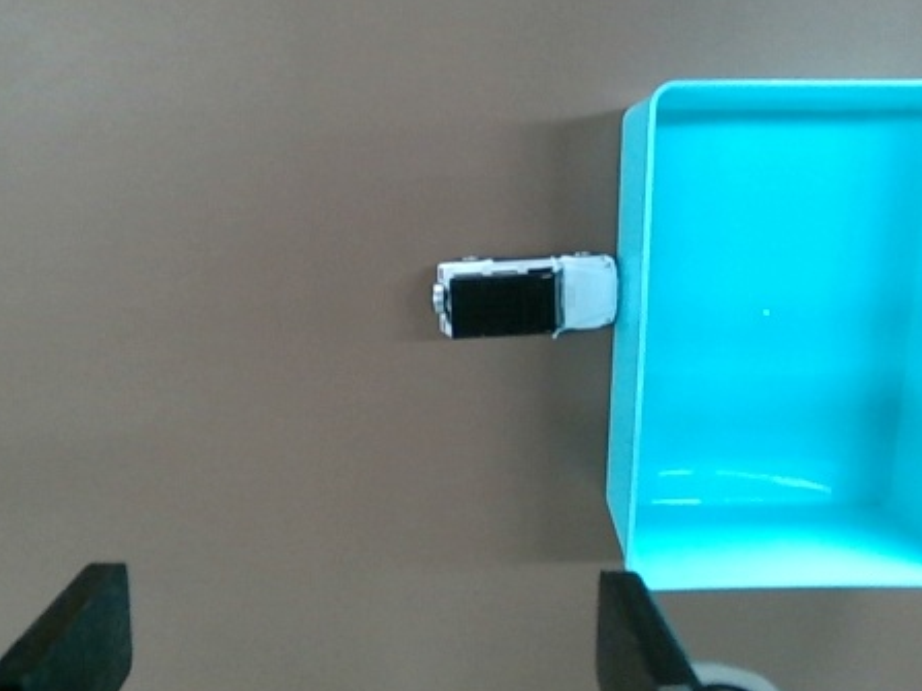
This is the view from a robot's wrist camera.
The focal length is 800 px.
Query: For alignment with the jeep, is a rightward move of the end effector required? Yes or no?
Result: yes
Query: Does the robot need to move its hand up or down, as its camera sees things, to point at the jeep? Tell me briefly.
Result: Up.
